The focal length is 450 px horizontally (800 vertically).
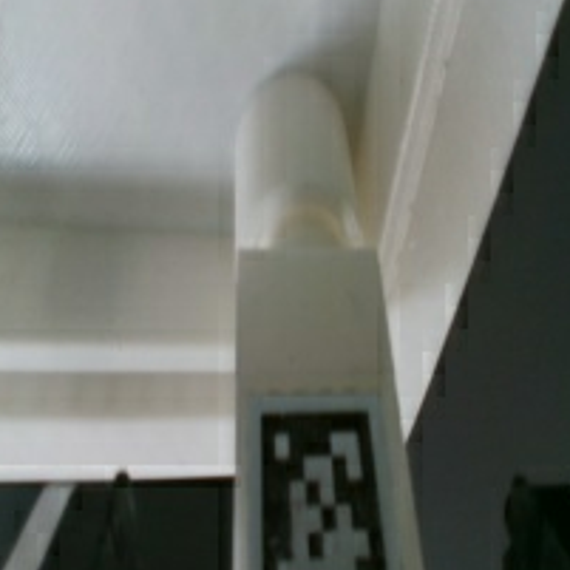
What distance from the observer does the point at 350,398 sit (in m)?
0.080

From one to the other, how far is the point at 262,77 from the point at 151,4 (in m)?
0.029

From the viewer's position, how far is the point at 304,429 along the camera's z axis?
0.257 ft

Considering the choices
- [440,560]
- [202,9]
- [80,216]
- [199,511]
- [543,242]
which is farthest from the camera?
[440,560]

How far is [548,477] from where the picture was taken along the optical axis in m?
0.230

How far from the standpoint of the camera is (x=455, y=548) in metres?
0.257

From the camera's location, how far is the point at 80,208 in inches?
5.24

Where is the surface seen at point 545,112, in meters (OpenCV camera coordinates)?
(0.078, -0.029, 0.134)

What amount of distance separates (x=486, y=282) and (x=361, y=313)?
0.097 metres

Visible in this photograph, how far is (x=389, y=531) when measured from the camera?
0.070m

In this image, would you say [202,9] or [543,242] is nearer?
[202,9]

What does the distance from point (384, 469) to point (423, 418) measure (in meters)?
0.139

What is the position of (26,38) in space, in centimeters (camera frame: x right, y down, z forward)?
(-6.3, -3.4, 11.0)

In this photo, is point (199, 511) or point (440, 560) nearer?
point (199, 511)

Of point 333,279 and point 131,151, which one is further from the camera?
point 131,151

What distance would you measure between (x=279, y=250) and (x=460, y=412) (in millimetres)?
139

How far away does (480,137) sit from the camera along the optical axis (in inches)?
3.99

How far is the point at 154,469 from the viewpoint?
13.8 cm

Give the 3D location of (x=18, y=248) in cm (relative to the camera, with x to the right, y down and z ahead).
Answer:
(-7.7, -0.6, 13.1)

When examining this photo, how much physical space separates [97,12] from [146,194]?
0.107 feet

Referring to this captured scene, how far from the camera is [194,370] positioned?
12.9 cm

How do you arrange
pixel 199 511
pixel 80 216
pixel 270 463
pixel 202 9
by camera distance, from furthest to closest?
pixel 199 511, pixel 80 216, pixel 202 9, pixel 270 463

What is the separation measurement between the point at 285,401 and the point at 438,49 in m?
0.051
